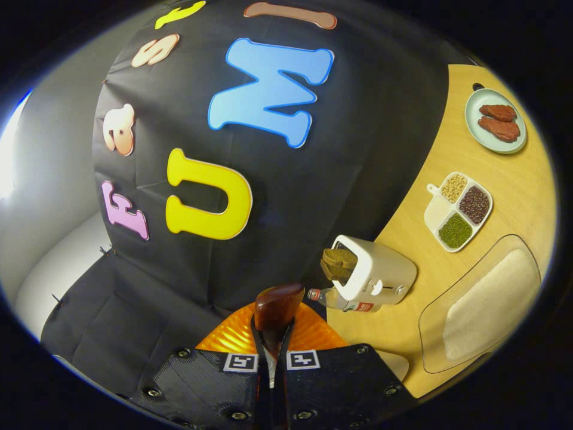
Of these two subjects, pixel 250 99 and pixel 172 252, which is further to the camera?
pixel 172 252

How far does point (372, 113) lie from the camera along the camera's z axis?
0.40 metres

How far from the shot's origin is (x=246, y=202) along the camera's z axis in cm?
56.7

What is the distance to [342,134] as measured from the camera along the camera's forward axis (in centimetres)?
44.5

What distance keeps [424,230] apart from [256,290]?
2.063 feet

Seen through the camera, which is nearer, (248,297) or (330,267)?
(330,267)

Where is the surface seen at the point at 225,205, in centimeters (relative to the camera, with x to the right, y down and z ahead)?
(-19.1, -3.4, 58.7)

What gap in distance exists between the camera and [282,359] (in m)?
0.06

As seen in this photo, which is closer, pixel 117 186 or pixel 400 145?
pixel 400 145

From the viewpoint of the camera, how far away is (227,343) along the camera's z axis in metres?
0.07

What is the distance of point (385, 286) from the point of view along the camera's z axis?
33.5 cm

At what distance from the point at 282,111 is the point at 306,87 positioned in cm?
10.1

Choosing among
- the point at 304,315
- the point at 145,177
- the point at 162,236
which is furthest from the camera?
the point at 162,236

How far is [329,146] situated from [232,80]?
1.115 ft

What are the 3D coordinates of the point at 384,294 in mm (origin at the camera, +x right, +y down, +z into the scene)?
(211, 189, 341)

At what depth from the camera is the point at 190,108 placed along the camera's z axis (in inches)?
17.18

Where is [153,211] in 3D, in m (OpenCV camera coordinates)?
(-0.517, -0.020, 0.626)

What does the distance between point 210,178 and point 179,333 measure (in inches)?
32.45

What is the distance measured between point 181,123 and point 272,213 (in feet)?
1.42

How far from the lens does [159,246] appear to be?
0.67 m

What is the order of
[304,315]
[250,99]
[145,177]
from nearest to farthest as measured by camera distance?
[304,315], [250,99], [145,177]

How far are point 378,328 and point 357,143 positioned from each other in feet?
1.81

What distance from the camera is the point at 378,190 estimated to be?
20.03 inches
